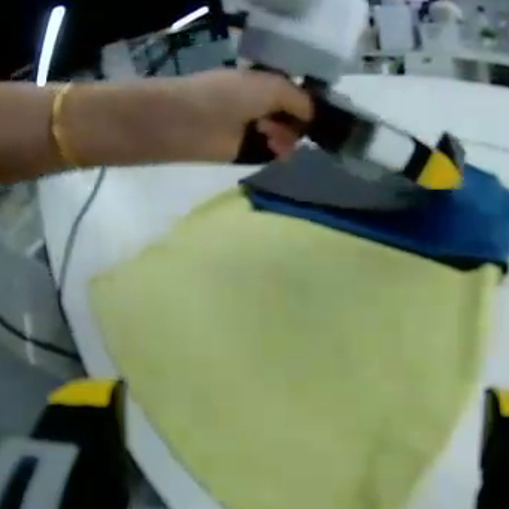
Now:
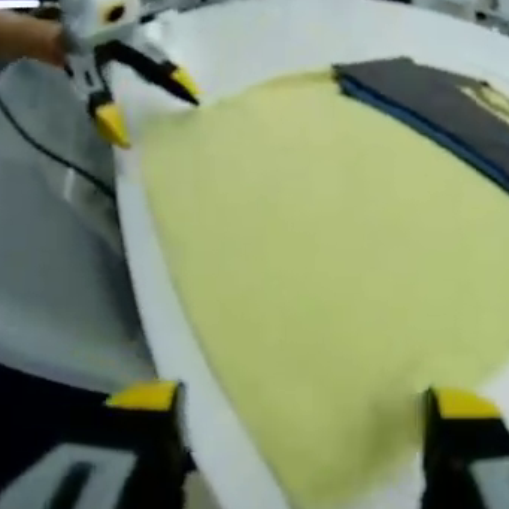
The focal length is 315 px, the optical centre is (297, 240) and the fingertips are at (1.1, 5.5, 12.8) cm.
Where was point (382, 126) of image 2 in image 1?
[297, 230]
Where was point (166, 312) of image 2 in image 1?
[154, 453]
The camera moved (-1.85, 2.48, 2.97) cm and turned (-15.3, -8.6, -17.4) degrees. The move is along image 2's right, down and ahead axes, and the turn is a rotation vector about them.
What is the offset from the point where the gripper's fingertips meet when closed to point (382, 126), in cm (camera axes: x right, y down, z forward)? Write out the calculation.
In image 1: (297, 230)
Lens distortion: too large to triangulate
Depth ≈ 27.2 cm
Right of the camera ≈ 8.0 cm
Down from the camera ≈ -10.7 cm
From the fingertips = (right, down, depth) - fingertips = (8.0, -10.7, 27.2) - (1.1, 5.5, 12.8) = (6.9, -16.2, 14.4) cm
Would the fingertips close on that exact spot? no
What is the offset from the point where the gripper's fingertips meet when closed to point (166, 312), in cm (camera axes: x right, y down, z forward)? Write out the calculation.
In image 1: (154, 453)
Lens distortion: too large to triangulate
Depth ≈ 15.8 cm
Right of the camera ≈ -7.1 cm
Down from the camera ≈ 3.9 cm
From the fingertips = (right, down, depth) - fingertips = (-7.1, 3.9, 15.8) - (1.1, 5.5, 12.8) = (-8.2, -1.6, 3.0) cm
Would the fingertips close on that exact spot? no
